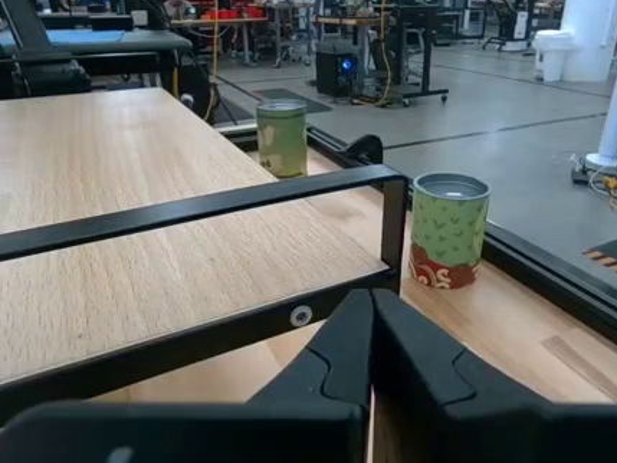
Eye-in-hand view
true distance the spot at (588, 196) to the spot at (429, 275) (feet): 10.1
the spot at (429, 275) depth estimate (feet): 1.3
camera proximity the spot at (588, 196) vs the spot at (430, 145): spot at (588, 196)
